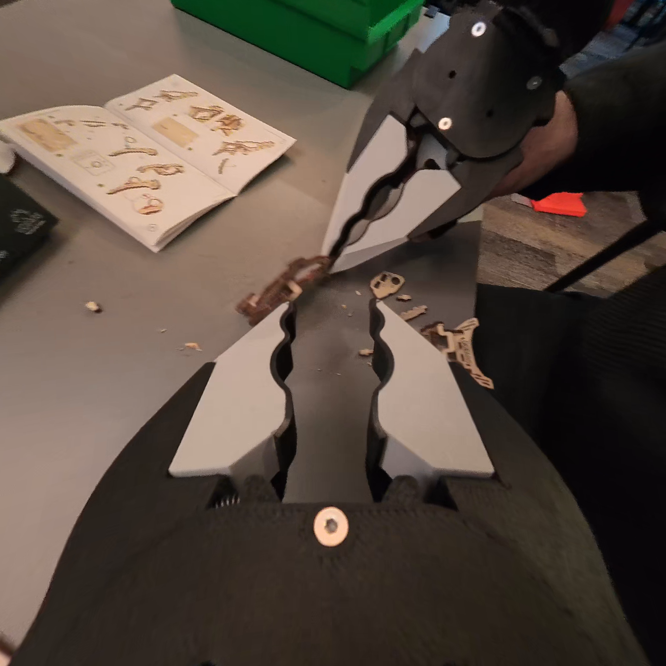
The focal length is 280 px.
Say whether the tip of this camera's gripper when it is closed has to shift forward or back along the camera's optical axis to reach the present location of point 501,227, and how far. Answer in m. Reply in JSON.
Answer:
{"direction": "forward", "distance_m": 1.208}

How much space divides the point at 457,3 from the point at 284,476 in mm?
2002

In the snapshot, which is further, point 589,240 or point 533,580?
point 589,240

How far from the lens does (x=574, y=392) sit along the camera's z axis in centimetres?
19.5

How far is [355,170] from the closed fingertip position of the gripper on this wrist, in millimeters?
99

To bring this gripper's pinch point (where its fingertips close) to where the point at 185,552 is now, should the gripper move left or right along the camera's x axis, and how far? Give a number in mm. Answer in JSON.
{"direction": "left", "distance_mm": 24}

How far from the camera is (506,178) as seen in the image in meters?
0.19

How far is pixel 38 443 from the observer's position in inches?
6.01

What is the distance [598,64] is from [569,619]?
311 millimetres

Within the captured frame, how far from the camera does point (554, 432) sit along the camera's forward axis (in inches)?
7.66

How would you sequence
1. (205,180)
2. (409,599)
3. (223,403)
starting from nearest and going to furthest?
1. (409,599)
2. (223,403)
3. (205,180)

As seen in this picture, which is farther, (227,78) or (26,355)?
(227,78)

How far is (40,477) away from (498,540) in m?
0.21

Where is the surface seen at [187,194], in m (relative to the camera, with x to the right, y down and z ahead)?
(-0.120, -0.114, 0.230)

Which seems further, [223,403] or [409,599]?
[223,403]

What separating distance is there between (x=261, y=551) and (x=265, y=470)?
24 mm

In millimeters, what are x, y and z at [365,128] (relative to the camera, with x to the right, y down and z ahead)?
(21, -129, 177)

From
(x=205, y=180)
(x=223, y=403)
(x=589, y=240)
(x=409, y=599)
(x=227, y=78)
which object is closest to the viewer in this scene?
(x=409, y=599)

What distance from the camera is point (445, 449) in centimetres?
6.6

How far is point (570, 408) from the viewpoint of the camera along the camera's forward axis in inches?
7.51

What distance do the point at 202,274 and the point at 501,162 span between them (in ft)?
0.68

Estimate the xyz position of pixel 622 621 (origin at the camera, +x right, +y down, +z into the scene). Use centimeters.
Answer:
(4.4, 4.4, 4.3)

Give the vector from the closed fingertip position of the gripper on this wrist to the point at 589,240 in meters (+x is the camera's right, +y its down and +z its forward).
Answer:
(1.313, -0.460, 1.280)

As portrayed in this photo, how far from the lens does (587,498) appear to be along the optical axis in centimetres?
15.9

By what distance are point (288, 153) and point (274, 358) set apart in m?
0.27

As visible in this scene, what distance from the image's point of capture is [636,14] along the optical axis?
2.86 m

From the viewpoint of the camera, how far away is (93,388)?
0.17m
